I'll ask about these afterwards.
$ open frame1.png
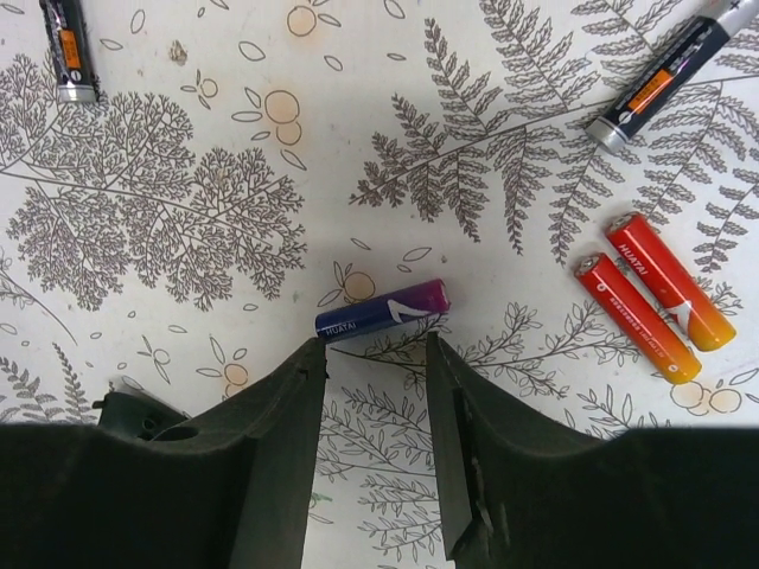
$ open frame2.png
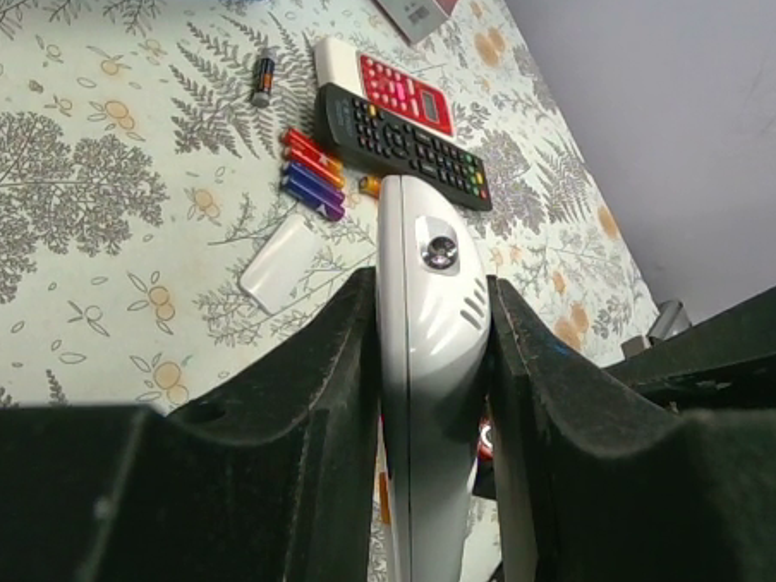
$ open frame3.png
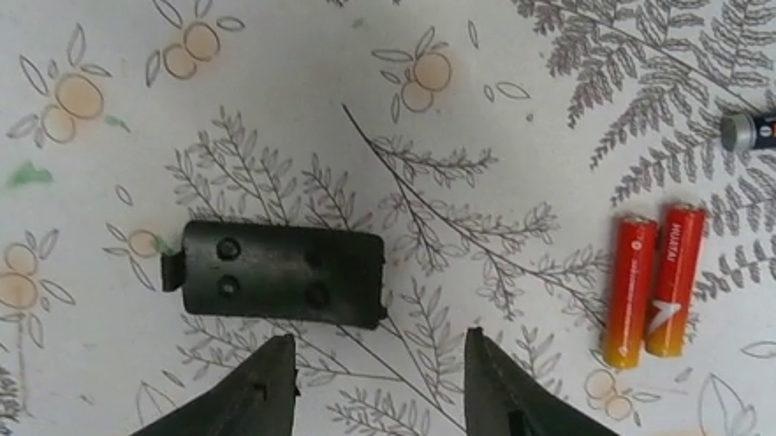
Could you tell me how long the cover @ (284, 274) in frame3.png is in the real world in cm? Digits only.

6.3

